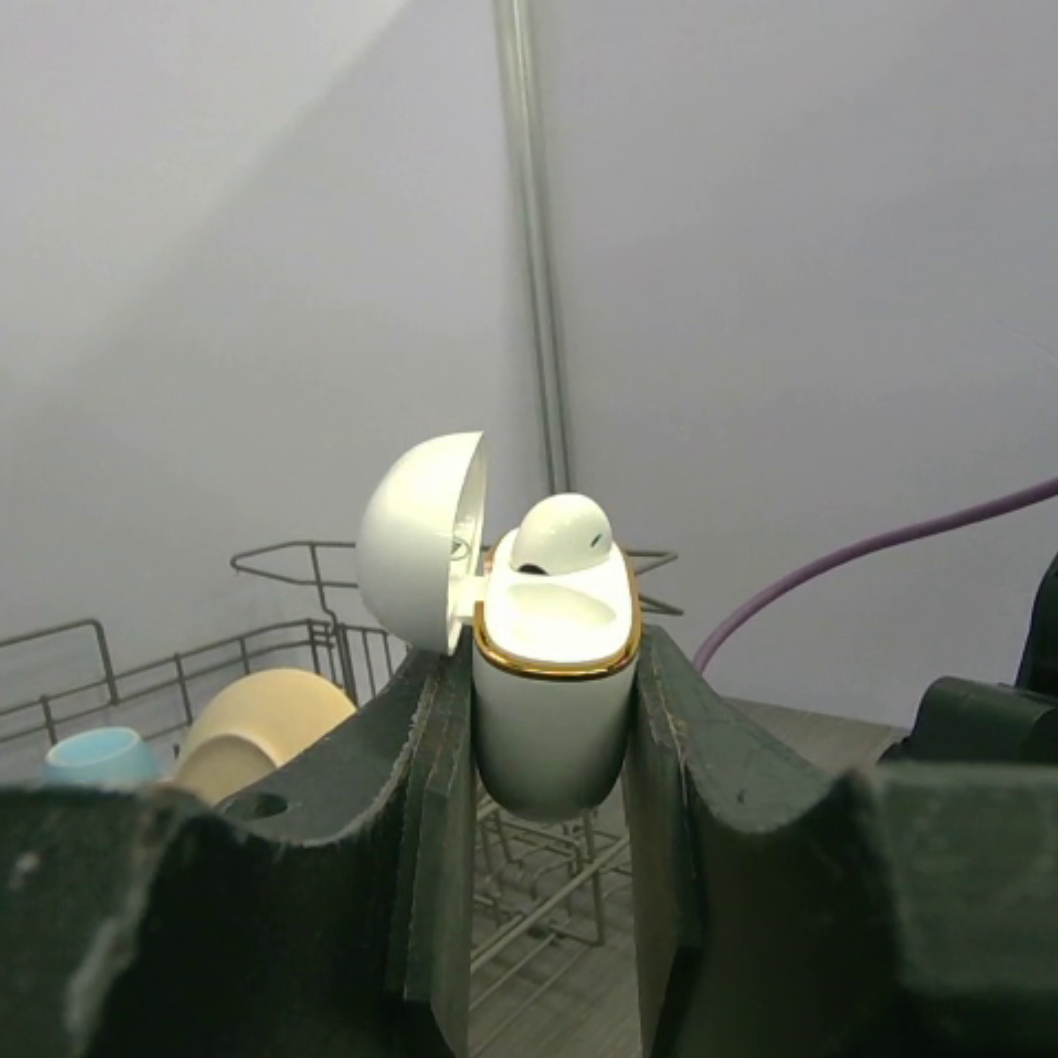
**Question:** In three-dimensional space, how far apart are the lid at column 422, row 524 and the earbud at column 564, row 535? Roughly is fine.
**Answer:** 1 in

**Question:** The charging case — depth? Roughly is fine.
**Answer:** 5 in

